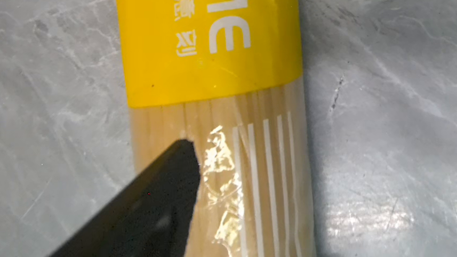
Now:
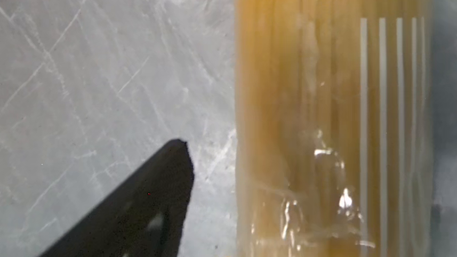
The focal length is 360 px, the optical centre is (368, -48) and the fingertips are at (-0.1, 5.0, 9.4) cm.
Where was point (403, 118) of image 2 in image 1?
[276, 199]
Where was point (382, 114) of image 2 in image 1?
[256, 201]
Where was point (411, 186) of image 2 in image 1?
[288, 251]
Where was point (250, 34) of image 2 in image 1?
[144, 148]
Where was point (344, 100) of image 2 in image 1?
[225, 196]
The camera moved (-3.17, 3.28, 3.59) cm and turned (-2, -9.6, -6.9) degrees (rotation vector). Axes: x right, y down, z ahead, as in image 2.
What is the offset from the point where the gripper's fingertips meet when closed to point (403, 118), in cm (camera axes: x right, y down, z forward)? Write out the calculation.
Same point in image 1: (276, 199)
Lens distortion: small
Corrected for the turn = (276, 199) rotated by (2, 9.6, 6.9) degrees = (313, 165)
Parallax in x = 313 - 403 = -90 px
Pixels from centre = 313 - 368 = -55 px
Depth = (focal length * move right - pixels from centre * move ahead) / parallax = (360 * (-3.17) - (-55) * 3.59) / (-90) = (-1141.2 - (-197.45)) / (-90) = -943.75 / (-90) = 10.5 cm
Right of the camera: about 1.0 cm
Down from the camera: about 4.5 cm
From the fingertips = (right, down, depth) - fingertips = (1.0, 4.5, 10.5) - (-0.1, 5.0, 9.4) = (1.1, -0.5, 1.1) cm
Would closing now pinch that exact spot? maybe
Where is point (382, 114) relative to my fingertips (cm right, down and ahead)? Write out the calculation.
Same point in image 1: (256, 201)
Lens distortion: small
Corrected for the turn = (256, 201) rotated by (2, 9.6, 6.9) degrees = (295, 162)
Parallax in x = 295 - 382 = -87 px
Pixels from centre = 295 - 368 = -73 px
Depth = (focal length * move right - pixels from centre * move ahead) / parallax = (360 * (-3.17) - (-73) * 3.59) / (-87) = (-1141.2 - (-262.07)) / (-87) = -879.13 / (-87) = 10.1 cm
Right of the camera: about 0.4 cm
Down from the camera: about 4.3 cm
From the fingertips = (right, down, depth) - fingertips = (0.4, 4.3, 10.1) - (-0.1, 5.0, 9.4) = (0.5, -0.7, 0.7) cm
Would closing now pinch that exact spot? maybe
